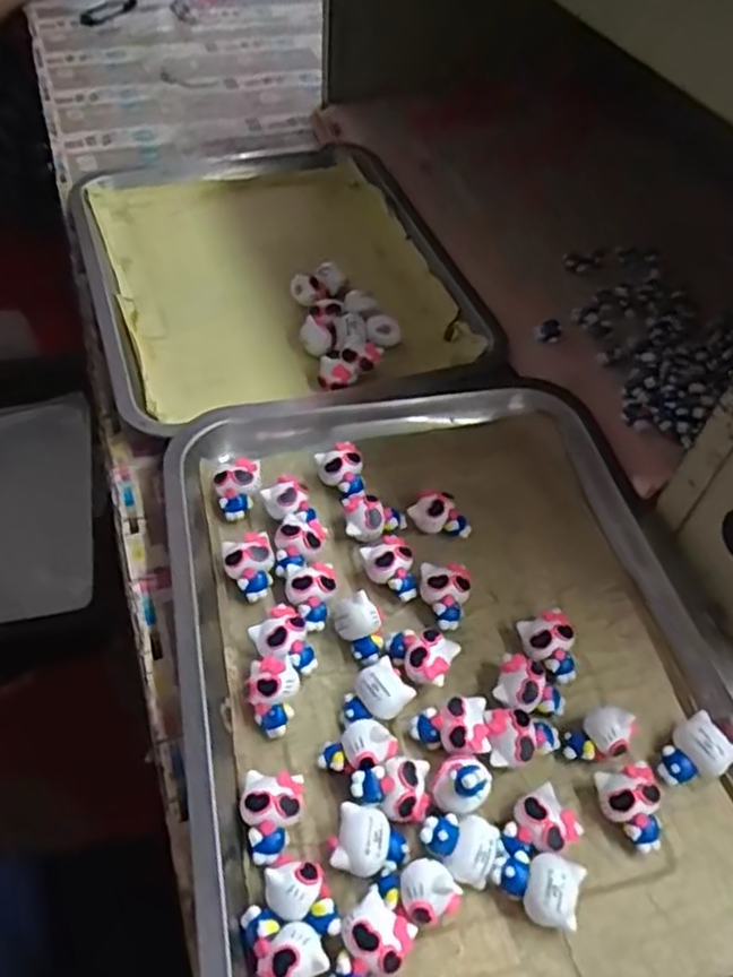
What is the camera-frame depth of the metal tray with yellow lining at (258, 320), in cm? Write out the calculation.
Edges: (113, 391), (503, 328)
Actual size across the line of sight ~ 32.5 cm
Size in pixels = sqrt((503 - 113)**2 + (391 - 328)**2) = 395 px
Focal length ~ 750 px
Distance from the camera = focal length * actual size / size in pixels = 750 * 32.5 / 395 = 61.7 cm
